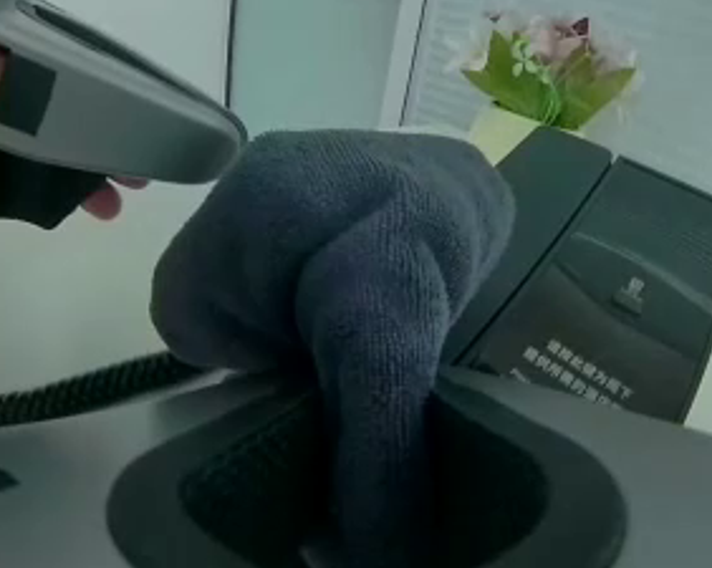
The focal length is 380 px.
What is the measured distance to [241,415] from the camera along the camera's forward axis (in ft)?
0.274

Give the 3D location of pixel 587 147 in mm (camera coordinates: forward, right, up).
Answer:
(171, 122, 65)

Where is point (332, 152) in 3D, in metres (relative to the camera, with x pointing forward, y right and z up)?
(0.092, -0.006, 0.033)

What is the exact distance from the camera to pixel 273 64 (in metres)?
0.963

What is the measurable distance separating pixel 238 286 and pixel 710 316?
0.533ft

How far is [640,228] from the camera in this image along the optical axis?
0.140m

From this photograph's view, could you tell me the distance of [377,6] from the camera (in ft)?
1.932

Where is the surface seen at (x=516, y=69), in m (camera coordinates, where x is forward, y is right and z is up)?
(0.286, 0.146, 0.185)

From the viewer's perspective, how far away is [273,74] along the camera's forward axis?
0.981 m

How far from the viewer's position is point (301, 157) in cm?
9.1

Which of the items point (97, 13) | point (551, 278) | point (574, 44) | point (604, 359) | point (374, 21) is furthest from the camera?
point (97, 13)

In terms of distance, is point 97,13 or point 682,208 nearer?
point 682,208

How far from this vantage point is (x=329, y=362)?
0.091 m

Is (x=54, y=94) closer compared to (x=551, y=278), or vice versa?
(x=54, y=94)

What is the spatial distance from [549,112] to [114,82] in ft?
1.151

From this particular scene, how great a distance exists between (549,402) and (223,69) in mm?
1495

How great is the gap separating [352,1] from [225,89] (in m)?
0.824

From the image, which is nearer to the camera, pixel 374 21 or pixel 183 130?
pixel 183 130

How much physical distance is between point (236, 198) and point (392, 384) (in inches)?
2.34

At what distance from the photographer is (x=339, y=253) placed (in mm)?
89

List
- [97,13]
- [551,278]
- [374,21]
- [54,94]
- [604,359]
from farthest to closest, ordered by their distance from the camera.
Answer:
[97,13] → [374,21] → [551,278] → [604,359] → [54,94]

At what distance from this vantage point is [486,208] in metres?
0.107

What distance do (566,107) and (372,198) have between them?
31.8cm
